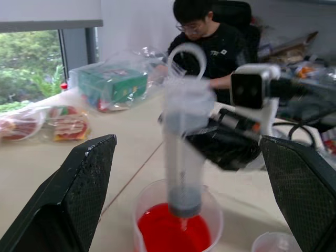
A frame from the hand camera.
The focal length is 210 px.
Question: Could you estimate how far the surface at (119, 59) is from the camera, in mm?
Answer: ~630 millimeters

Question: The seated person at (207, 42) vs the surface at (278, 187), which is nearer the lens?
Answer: the surface at (278, 187)

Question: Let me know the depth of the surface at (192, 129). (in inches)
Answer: ~6.4 inches

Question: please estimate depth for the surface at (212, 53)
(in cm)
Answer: ~113.8 centimeters

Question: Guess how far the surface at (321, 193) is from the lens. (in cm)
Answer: ~6.2 centimeters

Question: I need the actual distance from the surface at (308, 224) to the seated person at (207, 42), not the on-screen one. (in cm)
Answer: ~118.9 centimeters

